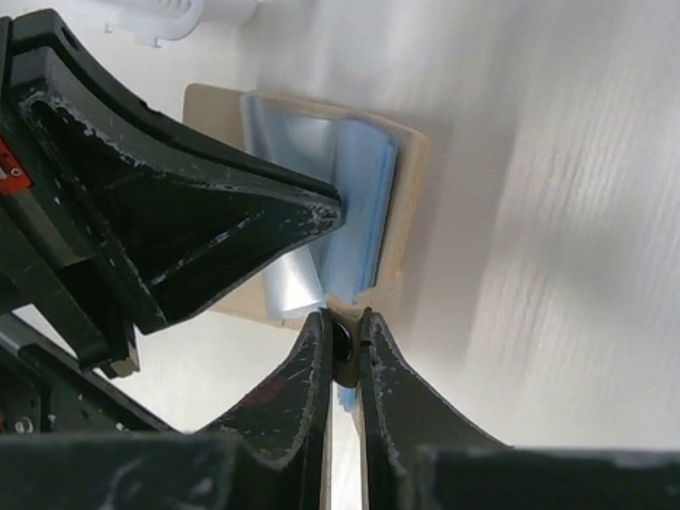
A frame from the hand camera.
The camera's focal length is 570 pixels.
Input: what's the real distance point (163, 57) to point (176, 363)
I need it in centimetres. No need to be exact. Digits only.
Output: 17
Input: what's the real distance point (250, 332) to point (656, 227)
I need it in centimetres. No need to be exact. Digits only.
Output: 19
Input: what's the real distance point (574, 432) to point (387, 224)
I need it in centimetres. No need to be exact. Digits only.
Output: 10
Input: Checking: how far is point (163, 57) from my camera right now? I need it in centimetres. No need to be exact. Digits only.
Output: 30
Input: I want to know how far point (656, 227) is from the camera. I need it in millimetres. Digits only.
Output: 177
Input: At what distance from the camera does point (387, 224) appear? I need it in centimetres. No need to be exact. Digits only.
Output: 23
